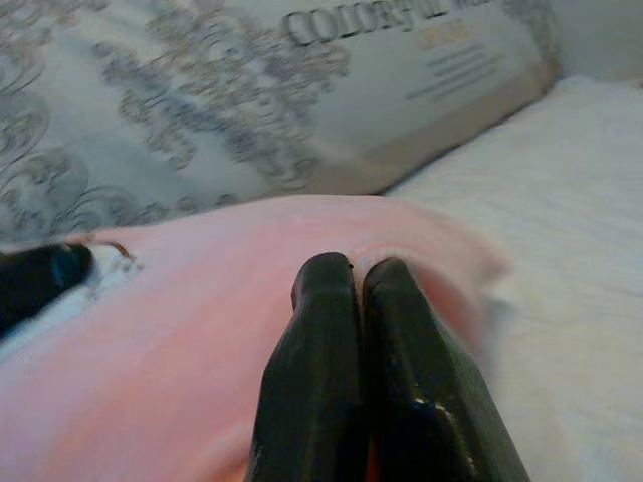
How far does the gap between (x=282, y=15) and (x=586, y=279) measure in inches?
21.98

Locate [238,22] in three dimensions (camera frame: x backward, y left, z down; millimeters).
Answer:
(-602, 123, -319)

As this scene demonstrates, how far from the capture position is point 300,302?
7.8cm

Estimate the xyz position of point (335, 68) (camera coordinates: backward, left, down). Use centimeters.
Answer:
(-68.1, -2.3, -28.3)

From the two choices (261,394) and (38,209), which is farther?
(38,209)

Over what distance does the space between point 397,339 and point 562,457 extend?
266 millimetres

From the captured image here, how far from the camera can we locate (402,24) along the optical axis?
75.7 centimetres

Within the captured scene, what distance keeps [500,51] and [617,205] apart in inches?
21.94

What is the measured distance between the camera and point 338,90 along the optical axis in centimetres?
67.2

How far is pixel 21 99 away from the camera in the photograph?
0.460 meters

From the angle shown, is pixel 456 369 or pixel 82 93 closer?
pixel 456 369

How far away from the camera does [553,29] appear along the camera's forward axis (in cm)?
107.3

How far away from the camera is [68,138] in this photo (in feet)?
1.564

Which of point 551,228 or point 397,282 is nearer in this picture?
point 397,282

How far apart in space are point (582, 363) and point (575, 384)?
0.022m

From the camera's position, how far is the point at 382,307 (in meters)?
0.074

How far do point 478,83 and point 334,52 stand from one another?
36.2 centimetres

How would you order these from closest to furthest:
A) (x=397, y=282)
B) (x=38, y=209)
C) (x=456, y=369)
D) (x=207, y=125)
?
(x=456, y=369)
(x=397, y=282)
(x=38, y=209)
(x=207, y=125)

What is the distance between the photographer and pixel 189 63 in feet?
1.862

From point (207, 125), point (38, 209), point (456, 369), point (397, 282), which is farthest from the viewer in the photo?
point (207, 125)

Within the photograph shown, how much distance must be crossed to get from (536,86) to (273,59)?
72.0 cm

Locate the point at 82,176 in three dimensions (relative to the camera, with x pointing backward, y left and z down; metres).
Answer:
(-0.479, 0.281, -0.072)

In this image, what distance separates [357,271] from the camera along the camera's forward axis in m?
0.095
